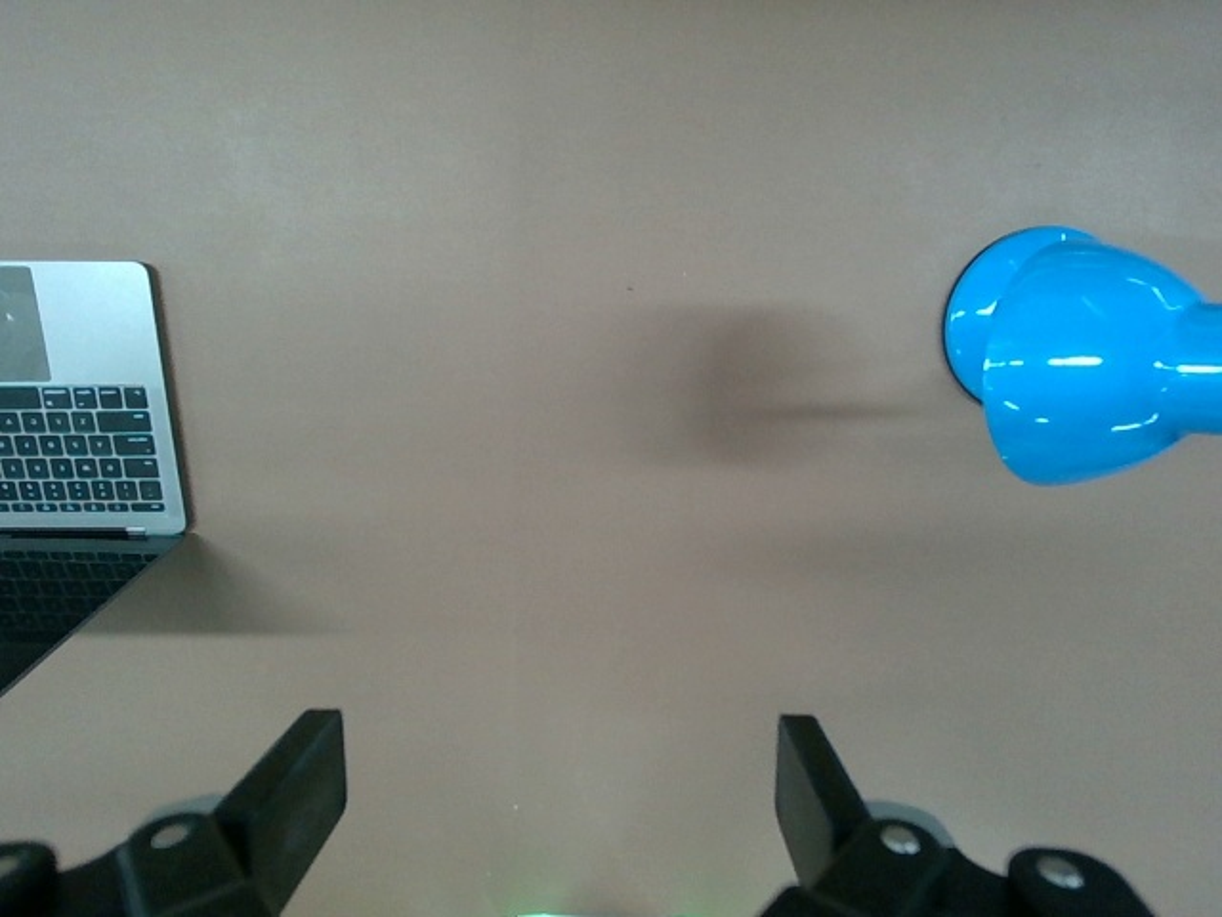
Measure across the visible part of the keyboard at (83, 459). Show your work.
True size ≈ 10.2 cm
Edge pixels: (83, 386), (83, 512)
Size in pixels = 512 − 386 = 126 px
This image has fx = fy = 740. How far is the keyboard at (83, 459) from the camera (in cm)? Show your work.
Depth = focal length × true size / size in pixels = 740 × 10.2 / 126 = 59.9 cm
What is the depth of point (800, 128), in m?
0.528
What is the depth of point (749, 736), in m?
0.650
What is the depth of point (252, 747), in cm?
64.8
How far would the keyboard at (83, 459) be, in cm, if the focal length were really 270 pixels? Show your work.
Depth = focal length × true size / size in pixels = 270 × 10.2 / 126 = 21.9 cm
